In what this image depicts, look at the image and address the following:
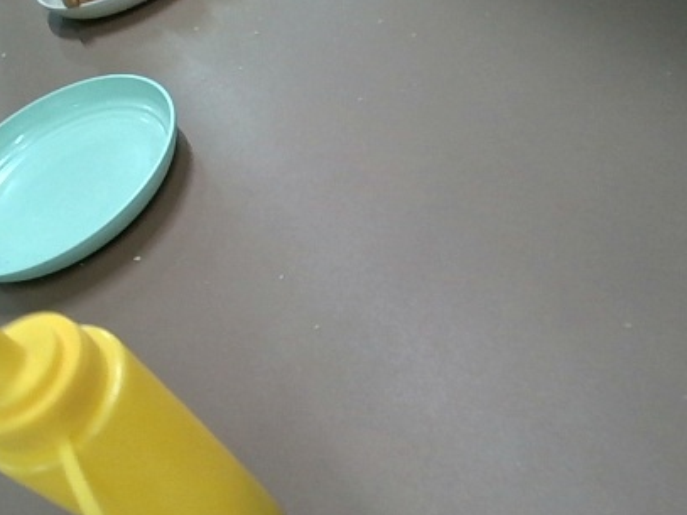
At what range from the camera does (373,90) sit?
455 millimetres

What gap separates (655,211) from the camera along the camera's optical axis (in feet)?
1.080

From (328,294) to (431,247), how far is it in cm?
6.0

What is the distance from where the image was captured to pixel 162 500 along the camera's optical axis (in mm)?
197

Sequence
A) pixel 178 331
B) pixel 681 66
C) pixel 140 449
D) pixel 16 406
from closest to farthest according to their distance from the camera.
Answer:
pixel 16 406, pixel 140 449, pixel 178 331, pixel 681 66

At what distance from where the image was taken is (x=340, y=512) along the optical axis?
0.272 meters

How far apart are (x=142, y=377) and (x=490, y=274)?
19.7 cm

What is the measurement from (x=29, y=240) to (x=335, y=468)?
284 mm

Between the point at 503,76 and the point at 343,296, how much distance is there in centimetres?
18.5

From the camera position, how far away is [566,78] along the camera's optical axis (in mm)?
409

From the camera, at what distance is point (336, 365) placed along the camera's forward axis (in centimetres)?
32.1

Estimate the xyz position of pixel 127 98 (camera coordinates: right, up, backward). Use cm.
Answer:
(-16.7, 12.2, -50.8)

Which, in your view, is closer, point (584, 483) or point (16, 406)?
point (16, 406)

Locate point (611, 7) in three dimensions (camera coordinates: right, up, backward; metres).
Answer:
(0.172, 0.160, -0.441)

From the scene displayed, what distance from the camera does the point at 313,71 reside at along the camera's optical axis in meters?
0.489

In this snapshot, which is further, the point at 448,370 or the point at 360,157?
the point at 360,157

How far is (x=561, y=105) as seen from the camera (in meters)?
0.395

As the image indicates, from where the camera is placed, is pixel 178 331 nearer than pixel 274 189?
Yes

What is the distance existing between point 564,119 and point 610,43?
0.072m

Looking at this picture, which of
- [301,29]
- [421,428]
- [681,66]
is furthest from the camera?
[301,29]

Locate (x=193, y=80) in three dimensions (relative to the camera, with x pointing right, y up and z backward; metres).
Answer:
(-0.121, 0.141, -0.529)

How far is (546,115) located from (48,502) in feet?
1.135

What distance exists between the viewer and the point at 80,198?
17.96 inches
